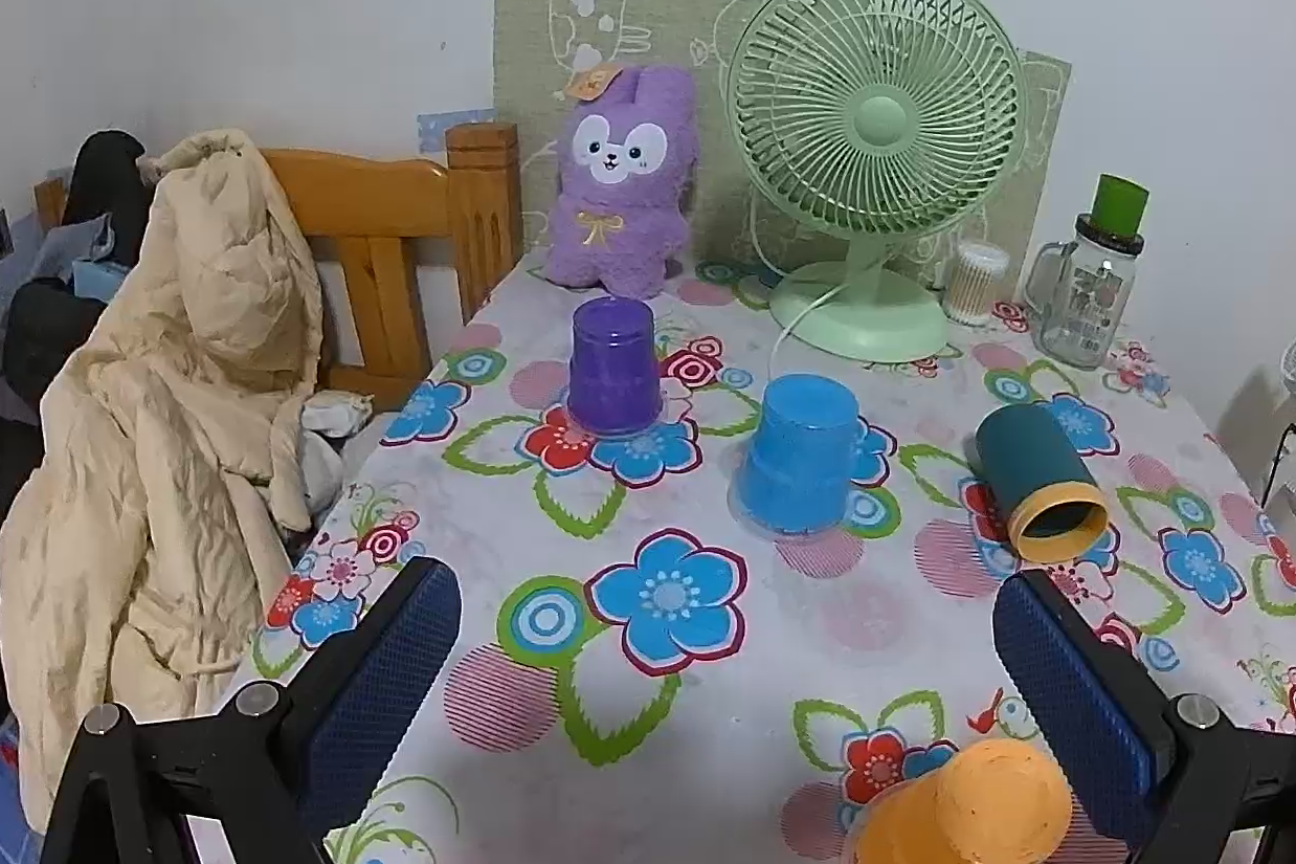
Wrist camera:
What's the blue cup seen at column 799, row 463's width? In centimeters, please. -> Roughly 5.9 centimeters
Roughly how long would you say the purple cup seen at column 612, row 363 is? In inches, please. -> Roughly 3.6 inches
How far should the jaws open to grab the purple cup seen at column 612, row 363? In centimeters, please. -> Roughly 5.8 centimeters
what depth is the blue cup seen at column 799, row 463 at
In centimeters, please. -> Roughly 34.1 centimeters
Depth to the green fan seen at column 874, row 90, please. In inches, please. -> Roughly 15.4 inches
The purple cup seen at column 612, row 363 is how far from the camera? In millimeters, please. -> Roughly 406 millimeters
